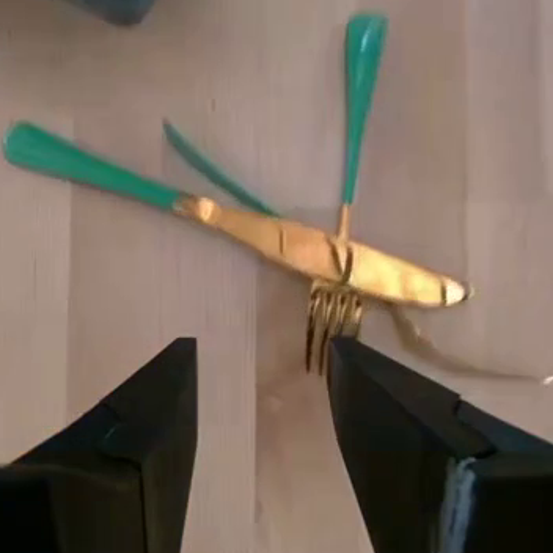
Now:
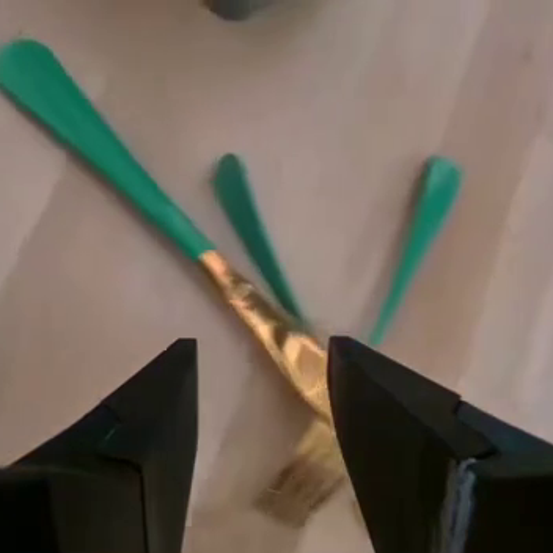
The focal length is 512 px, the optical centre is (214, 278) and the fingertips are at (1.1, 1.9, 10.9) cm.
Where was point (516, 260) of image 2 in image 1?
[485, 61]
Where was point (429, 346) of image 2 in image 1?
[417, 183]
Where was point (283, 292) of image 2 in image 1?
[253, 202]
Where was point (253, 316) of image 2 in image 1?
[241, 232]
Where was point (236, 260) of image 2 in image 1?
[210, 195]
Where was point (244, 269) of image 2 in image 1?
[219, 199]
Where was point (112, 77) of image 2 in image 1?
[76, 115]
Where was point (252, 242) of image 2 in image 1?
[210, 174]
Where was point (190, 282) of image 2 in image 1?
[184, 228]
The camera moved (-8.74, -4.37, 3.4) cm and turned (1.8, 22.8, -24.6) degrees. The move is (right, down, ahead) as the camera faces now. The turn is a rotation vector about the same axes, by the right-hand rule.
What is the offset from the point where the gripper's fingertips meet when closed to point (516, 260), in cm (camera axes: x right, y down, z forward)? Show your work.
Match in image 1: (485, 61)
Lens distortion: small
Without the rotation = (485, 61) rotated by (-1.8, -22.8, 24.6) degrees = (314, 181)
Shift in x = 314 − 516 = -202 px
Pixels from centre = 314 − 214 = 100 px
Depth = (focal length × move right − pixels from centre × move ahead) / shift = (512 × (-8.74) − 100 × 3.4) / (-202) = (-4474.88 − 340) / (-202) = -4814.88 / (-202) = 23.8 cm
Right of the camera = (x − centre x) × depth / focal length = (516 − 214) × 23.8 / 512 = 14.0 cm
Down from the camera = (y − centre y) × depth / focal length = (260 − 278) × 23.8 / 512 = -0.8 cm
Offset = (right, down, depth) − fingertips = (14.0, -0.8, 23.8) − (1.1, 1.9, 10.9) = (12.9, -2.7, 12.9) cm
Would the fingertips close on that exact spot? no
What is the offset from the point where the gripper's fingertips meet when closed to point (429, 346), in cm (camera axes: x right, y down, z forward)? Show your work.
Match in image 1: (417, 183)
Lens distortion: small
Without the rotation = (417, 183) rotated by (-1.8, -22.8, 24.6) degrees = (225, 250)
Shift in x = 225 − 429 = -204 px
Pixels from centre = 225 − 214 = 11 px
Depth = (focal length × move right − pixels from centre × move ahead) / shift = (512 × (-8.74) − 11 × 3.4) / (-204) = (-4474.88 − 37.4) / (-204) = -4512.28 / (-204) = 22.1 cm
Right of the camera = (x − centre x) × depth / focal length = (429 − 214) × 22.1 / 512 = 9.3 cm
Down from the camera = (y − centre y) × depth / focal length = (346 − 278) × 22.1 / 512 = 2.9 cm
Offset = (right, down, depth) − fingertips = (9.3, 2.9, 22.1) − (1.1, 1.9, 10.9) = (8.2, 1.0, 11.2) cm
Would the fingertips close on that exact spot? no
